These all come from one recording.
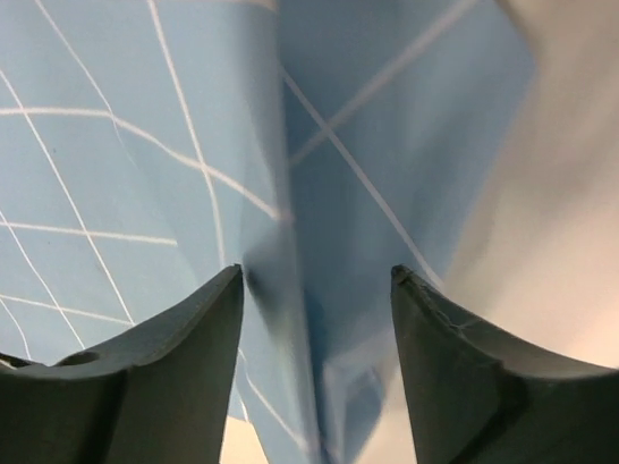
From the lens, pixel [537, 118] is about 14.9 cm away.
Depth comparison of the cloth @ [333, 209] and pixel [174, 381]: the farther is the cloth @ [333, 209].
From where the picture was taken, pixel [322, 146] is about 17.4 cm away.
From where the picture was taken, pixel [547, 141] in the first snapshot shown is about 15.2 cm away.
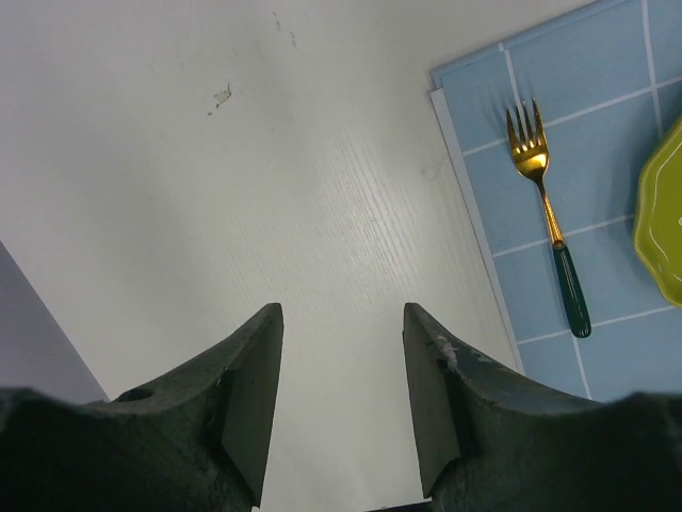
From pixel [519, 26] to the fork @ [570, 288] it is 19.1 cm.
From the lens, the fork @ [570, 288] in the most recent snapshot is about 31.7 cm away.
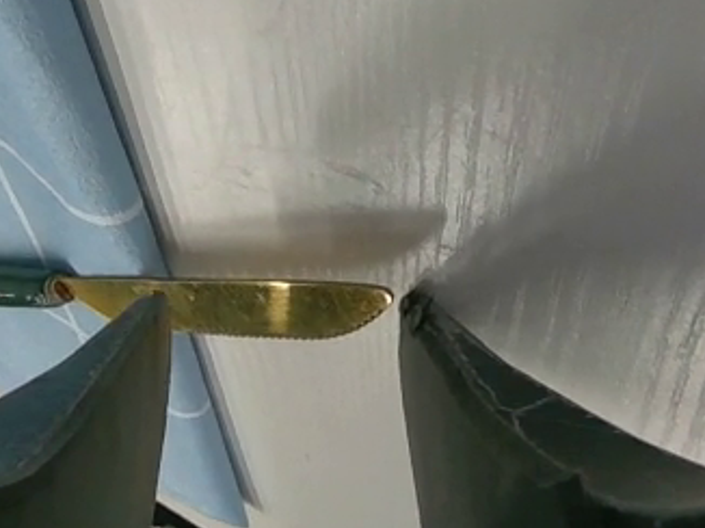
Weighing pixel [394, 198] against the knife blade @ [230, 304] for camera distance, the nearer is pixel [394, 198].
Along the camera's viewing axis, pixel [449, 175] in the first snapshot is 16.8 cm out.
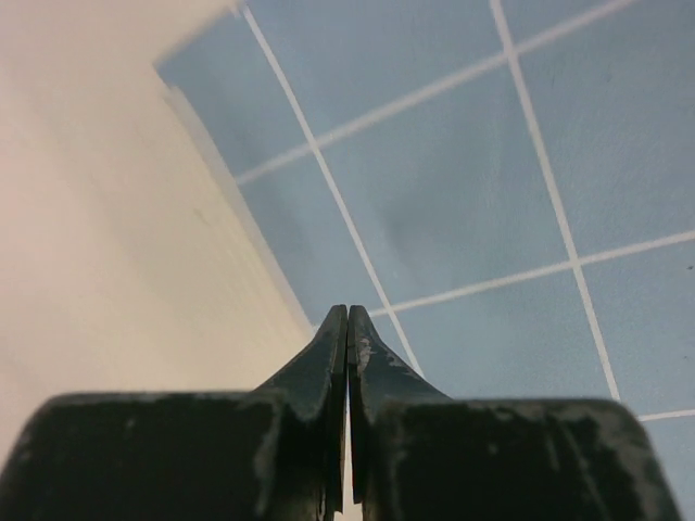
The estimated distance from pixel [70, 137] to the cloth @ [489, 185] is 20.5 cm.
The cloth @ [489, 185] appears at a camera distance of 16.2 cm.
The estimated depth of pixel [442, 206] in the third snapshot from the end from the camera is 31.7 cm.
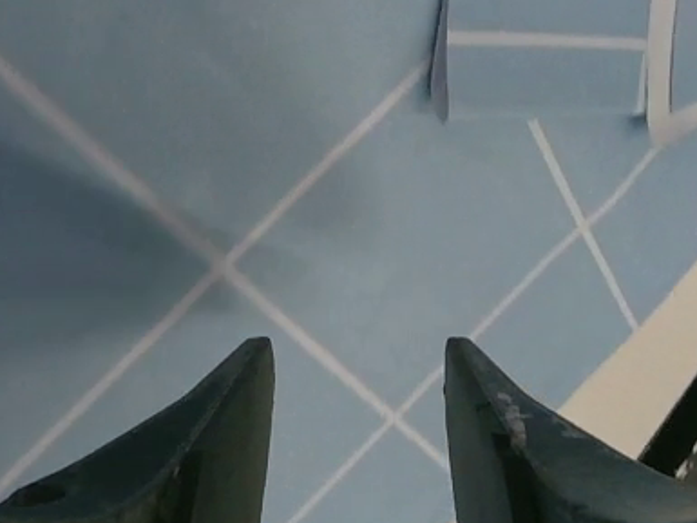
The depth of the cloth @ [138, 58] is 12.6 cm.
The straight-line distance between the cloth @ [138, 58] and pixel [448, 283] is 10.3 cm.
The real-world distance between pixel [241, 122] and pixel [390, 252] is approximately 5.5 cm.
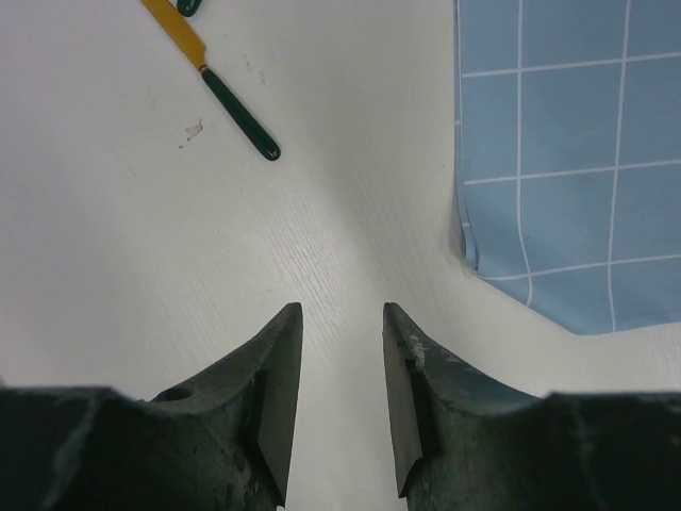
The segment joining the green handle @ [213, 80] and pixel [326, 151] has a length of 10.1 cm.
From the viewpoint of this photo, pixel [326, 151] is 33.2 cm away.
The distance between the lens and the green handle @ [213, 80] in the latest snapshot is 31.4 cm.
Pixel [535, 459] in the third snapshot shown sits 7.9 cm from the camera.
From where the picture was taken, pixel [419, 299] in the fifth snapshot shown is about 19.2 cm away.
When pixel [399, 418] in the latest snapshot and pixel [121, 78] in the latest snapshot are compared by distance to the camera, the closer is pixel [399, 418] in the latest snapshot.
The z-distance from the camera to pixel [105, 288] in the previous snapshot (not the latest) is 14.4 cm.
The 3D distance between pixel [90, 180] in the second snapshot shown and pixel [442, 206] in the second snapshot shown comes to 29.7 cm.
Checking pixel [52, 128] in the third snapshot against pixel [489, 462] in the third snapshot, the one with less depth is pixel [489, 462] in the third snapshot.
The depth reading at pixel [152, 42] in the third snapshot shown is 13.4 cm.
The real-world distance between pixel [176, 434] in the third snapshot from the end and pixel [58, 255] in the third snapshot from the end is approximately 27.5 cm.
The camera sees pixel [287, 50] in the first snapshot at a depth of 16.2 cm.
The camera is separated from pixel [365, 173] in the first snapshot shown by 17.6 cm.
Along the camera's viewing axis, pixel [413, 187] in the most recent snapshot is 34.2 cm out.
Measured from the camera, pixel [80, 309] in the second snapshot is 40.6 cm away.
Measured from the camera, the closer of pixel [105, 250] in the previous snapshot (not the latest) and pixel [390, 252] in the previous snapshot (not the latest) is pixel [105, 250] in the previous snapshot (not the latest).
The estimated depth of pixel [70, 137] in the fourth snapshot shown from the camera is 21.2 cm.
